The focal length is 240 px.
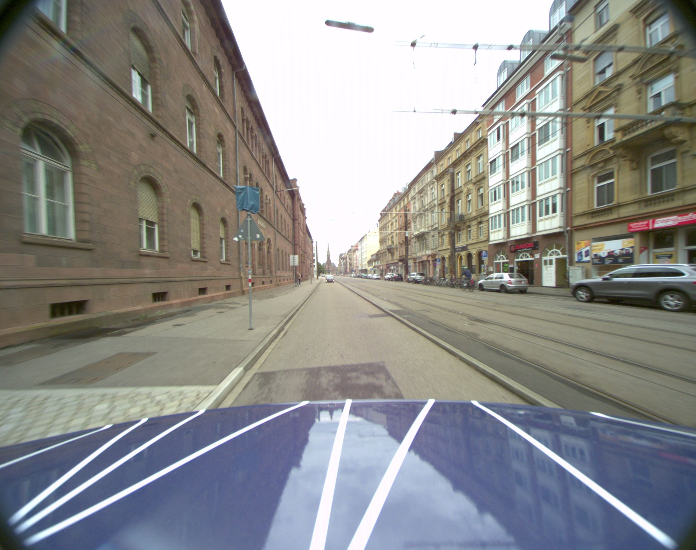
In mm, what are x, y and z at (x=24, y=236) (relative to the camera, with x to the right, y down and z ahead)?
(-7300, -924, 5482)

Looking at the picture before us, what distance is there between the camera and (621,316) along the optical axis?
840 centimetres

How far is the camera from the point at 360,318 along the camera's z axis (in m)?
9.22

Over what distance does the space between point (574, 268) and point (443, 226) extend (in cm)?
2068

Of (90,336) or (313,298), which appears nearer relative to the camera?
(90,336)

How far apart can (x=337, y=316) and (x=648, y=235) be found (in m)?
17.7

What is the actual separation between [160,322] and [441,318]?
1008 centimetres

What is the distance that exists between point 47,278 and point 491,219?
29.1m

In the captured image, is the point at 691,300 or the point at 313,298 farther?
the point at 313,298

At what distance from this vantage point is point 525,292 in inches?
669

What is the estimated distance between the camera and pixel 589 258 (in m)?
15.9

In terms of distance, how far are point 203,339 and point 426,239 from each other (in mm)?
40668

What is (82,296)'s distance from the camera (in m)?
6.20

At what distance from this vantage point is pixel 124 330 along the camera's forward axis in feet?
22.6

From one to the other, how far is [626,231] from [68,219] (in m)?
24.3

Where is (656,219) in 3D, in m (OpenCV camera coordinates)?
(15.86, -2.98, 12.62)

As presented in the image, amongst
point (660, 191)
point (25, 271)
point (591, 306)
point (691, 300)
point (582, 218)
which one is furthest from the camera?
point (582, 218)

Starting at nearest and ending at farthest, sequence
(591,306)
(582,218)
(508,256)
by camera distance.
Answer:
(591,306) < (582,218) < (508,256)

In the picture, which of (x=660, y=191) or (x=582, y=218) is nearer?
(x=660, y=191)

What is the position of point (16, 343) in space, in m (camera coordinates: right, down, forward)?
(-6.53, 1.29, 4.79)

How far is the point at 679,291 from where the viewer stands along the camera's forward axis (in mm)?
8471

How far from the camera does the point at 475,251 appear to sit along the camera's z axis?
2814 centimetres

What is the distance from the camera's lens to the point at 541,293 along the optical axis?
16.9 metres
